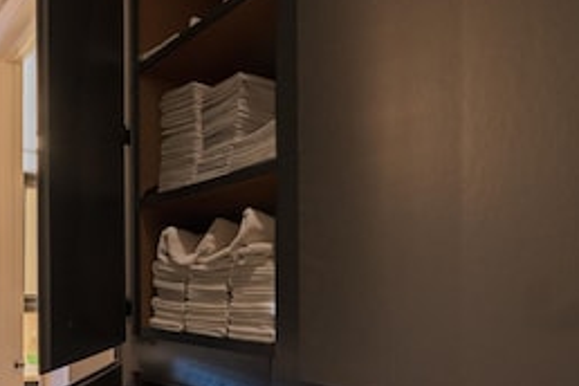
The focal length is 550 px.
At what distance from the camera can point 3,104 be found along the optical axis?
1.99 m

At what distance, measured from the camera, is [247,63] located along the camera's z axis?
1.26 metres

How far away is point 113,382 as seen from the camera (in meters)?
1.04

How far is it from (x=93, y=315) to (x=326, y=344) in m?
0.43

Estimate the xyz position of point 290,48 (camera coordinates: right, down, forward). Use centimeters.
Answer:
(-1, -20, 86)

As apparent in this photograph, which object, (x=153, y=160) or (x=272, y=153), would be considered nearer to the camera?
(x=272, y=153)

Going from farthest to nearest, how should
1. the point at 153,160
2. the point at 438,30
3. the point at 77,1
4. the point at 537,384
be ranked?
1. the point at 153,160
2. the point at 77,1
3. the point at 438,30
4. the point at 537,384

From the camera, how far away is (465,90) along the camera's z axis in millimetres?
672

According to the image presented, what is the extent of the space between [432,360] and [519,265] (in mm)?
130

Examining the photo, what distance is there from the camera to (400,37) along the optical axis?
742 millimetres

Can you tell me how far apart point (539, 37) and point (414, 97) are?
0.12 metres

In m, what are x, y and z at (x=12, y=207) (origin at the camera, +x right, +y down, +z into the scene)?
(-1.05, 0.04, 1.92)

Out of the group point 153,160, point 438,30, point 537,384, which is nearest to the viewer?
point 537,384

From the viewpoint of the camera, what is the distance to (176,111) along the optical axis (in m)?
1.19

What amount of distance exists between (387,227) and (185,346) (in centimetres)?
49

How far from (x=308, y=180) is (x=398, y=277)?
0.63ft

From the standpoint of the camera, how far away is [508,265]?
61 centimetres

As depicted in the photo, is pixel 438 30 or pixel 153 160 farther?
pixel 153 160

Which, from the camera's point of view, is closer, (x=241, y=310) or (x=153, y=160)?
(x=241, y=310)

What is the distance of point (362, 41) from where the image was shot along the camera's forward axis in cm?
78

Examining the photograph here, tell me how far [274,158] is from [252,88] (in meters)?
0.23

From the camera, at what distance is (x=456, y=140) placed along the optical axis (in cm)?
67

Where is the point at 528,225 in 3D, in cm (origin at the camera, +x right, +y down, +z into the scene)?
(21, 4, 61)
